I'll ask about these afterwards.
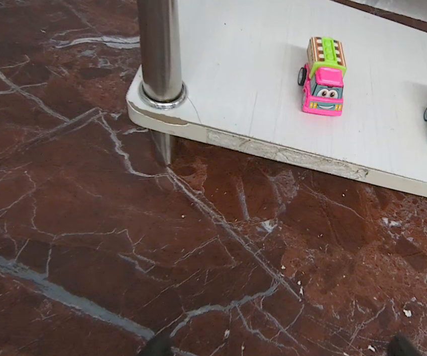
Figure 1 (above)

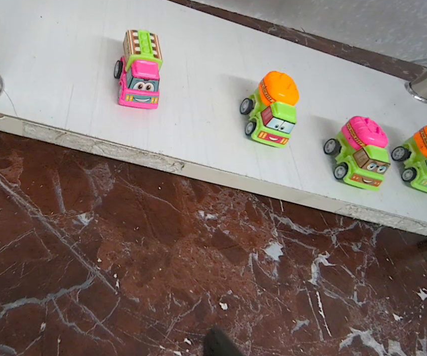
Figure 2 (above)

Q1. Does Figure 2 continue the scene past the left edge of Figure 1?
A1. no

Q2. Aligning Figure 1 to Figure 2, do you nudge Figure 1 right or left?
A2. left

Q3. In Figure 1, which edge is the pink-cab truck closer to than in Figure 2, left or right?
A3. right

